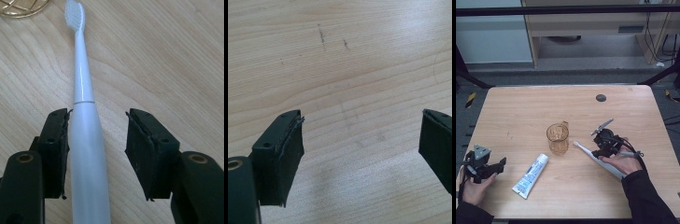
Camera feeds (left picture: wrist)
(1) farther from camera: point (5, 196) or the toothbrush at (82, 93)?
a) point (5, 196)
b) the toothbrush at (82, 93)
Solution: b
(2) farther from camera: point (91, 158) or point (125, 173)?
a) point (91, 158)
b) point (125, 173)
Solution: b
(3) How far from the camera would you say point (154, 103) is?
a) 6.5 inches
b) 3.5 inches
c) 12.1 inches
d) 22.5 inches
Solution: a
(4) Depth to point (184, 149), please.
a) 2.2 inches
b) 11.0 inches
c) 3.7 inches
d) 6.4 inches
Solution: d
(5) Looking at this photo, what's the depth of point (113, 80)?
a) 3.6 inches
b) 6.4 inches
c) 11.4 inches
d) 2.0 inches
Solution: b
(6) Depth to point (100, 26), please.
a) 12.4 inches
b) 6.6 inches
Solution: b
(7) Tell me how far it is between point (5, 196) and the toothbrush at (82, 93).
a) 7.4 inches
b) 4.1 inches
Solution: b
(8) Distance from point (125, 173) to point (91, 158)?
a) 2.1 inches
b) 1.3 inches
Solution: b
